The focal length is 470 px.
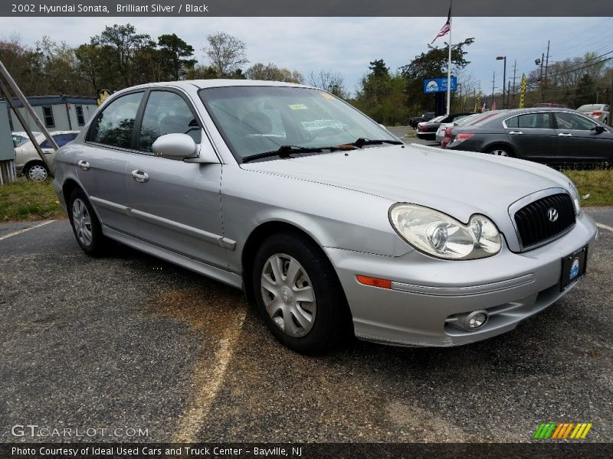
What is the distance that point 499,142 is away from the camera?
29.9 ft

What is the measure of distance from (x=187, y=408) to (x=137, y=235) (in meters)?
1.96

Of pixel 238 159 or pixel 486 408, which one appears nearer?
pixel 486 408

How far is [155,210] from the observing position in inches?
137

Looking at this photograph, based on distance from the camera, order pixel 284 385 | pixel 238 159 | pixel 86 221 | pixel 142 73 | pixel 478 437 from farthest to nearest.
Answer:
pixel 142 73, pixel 86 221, pixel 238 159, pixel 284 385, pixel 478 437

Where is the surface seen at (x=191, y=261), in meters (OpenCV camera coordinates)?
(-0.81, 0.22, 3.33)

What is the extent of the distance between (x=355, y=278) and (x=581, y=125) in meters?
8.88

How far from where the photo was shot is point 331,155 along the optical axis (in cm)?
301

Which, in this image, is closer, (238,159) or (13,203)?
(238,159)

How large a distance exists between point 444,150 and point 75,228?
145 inches

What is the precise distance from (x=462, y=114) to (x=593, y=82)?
52325 mm

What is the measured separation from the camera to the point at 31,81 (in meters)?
40.2

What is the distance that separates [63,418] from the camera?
220cm

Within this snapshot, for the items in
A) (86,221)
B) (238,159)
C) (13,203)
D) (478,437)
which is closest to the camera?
(478,437)

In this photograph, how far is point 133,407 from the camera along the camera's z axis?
2.25 meters

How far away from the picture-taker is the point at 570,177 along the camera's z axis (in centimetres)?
805

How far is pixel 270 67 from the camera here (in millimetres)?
49000

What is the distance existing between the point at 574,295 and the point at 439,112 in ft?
116

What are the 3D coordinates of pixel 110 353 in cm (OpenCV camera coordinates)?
(-116, 73, 279)

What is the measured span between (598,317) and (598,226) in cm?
270

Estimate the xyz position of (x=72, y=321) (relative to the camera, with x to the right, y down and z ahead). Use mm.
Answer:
(-1615, 637, 3258)

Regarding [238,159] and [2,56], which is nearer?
[238,159]

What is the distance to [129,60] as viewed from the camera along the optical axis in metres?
48.3
